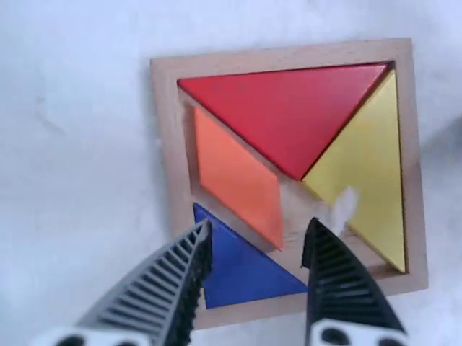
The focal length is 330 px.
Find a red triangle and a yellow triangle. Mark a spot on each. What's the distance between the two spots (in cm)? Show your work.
Red triangle: at (289, 109), depth ≈ 15.2 cm
Yellow triangle: at (364, 173), depth ≈ 15.8 cm
Gap in the image plane ≈ 4.8 cm
Depth gap = 15.8 - 15.2 = 0.6 cm
Distance = sqrt(gap in the image plane^2 + depth gap^2) = sqrt(4.8^2 + 0.6^2) = 4.8 cm
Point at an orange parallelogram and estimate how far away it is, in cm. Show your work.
Pixel: (234, 176)
Edge pixels: (218, 199), (256, 158)
Span in pixels = sqrt((256 - 218)^2 + (199 - 158)^2) = 56 px
Real span ≈ 2.6 cm
Depth = focal length * real span / span in pixels = 330 * 2.6 / 56 = 15.3 cm
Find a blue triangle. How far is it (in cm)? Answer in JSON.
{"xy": [238, 267], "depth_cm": 15.3}
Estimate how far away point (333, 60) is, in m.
0.153
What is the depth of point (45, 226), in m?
0.145
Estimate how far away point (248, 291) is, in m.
0.154
